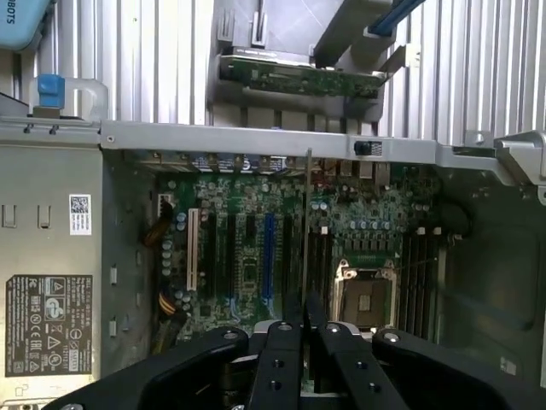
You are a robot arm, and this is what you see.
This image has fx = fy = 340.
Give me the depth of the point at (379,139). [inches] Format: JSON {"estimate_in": 9.1}
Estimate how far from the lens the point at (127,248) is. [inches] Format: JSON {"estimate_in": 10.6}
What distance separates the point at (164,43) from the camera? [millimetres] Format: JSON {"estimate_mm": 371}
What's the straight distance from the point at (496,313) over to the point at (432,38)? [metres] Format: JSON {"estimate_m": 0.328}
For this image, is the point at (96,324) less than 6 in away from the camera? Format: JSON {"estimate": false}
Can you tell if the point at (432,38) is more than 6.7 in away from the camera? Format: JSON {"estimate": true}
